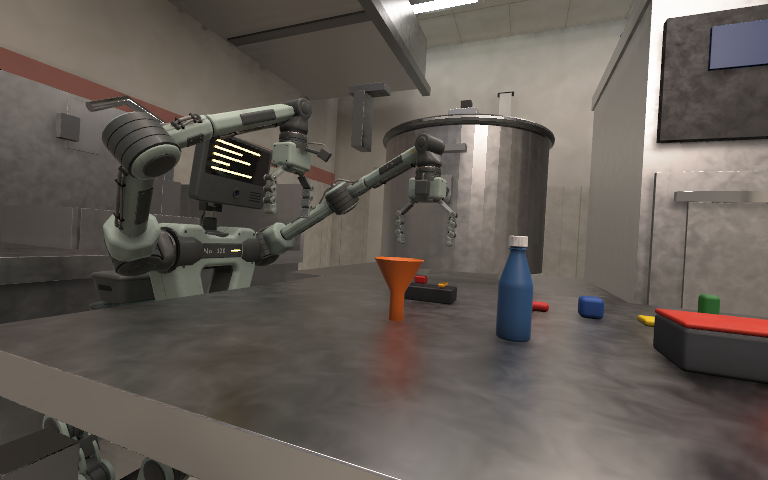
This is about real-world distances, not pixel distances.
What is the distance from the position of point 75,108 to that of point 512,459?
303.4 centimetres

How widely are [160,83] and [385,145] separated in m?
2.268

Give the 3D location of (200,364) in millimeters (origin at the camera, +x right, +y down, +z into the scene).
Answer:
(-197, 134, 377)

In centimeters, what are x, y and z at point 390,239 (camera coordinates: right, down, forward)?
(3.5, -0.3, 188.0)

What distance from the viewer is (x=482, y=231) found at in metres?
1.628

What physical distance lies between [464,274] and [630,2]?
4.174 m

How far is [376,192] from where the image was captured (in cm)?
535.6

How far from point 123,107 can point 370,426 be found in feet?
11.092

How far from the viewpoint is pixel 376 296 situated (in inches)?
34.58

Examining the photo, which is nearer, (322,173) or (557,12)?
(557,12)

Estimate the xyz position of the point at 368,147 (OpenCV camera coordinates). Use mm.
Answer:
(-81, -482, 1834)

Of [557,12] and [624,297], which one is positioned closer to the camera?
[624,297]

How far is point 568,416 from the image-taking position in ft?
1.009

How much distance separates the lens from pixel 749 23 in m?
1.592

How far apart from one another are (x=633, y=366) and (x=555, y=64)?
517.9 centimetres

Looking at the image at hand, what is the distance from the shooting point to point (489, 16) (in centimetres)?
441.5

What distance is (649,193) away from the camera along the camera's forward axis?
1787 millimetres

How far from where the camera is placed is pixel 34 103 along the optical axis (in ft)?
6.770

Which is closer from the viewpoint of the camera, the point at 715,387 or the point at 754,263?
the point at 715,387

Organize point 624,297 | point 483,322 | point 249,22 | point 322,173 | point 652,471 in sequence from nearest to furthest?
1. point 652,471
2. point 483,322
3. point 624,297
4. point 249,22
5. point 322,173

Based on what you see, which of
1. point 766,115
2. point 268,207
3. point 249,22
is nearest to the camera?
point 268,207

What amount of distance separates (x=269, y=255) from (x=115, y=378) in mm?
847

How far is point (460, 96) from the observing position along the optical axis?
503.9cm
